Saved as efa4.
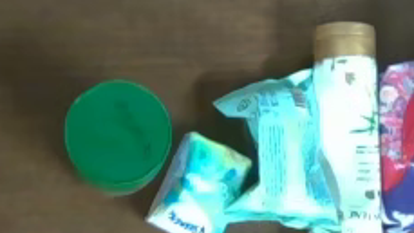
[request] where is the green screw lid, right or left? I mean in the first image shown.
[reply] Left.
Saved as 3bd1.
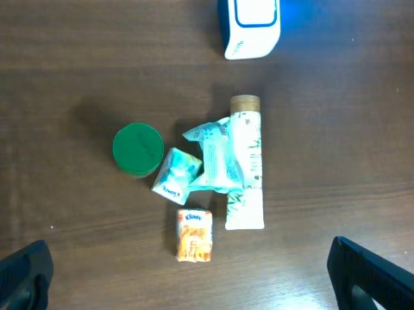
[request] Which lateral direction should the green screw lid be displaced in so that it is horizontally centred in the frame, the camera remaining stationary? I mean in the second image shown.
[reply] Right.
